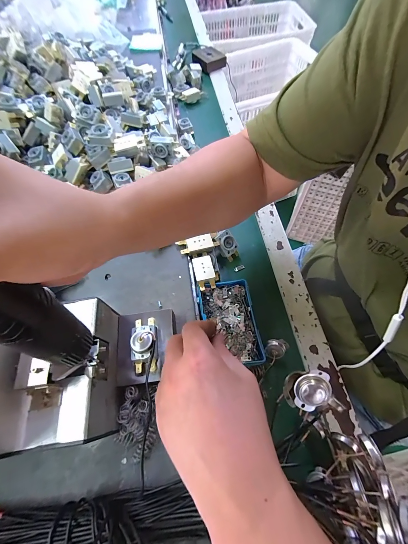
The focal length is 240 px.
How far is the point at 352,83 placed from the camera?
0.19m

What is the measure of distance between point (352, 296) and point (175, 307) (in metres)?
0.25

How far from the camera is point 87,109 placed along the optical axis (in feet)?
1.30

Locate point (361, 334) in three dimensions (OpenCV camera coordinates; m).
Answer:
(0.208, 0.083, 0.319)

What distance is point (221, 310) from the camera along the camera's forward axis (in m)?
0.34

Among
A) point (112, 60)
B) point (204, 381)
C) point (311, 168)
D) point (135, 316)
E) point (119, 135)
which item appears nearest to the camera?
point (204, 381)

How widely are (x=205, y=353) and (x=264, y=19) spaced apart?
176.1 centimetres

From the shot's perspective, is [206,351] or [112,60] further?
[112,60]

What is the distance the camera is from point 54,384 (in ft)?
0.66

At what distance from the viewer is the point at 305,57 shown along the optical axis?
102.6 centimetres

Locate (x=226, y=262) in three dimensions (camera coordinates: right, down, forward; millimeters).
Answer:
(36, -15, 385)

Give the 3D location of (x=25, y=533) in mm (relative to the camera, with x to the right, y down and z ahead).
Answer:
(-154, 226, 208)

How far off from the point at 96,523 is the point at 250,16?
1.84m

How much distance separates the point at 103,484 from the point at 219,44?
140.6cm

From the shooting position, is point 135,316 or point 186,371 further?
point 135,316

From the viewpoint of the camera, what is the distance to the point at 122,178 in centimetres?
38.0

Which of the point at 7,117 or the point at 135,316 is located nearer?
the point at 135,316

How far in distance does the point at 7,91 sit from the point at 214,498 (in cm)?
63.2

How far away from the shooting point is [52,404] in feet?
0.68

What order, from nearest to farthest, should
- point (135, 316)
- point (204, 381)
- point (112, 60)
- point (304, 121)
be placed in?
point (204, 381) → point (304, 121) → point (135, 316) → point (112, 60)

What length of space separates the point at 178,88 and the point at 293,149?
511mm

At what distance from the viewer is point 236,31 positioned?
4.151 ft

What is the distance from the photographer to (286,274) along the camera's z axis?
36.9cm
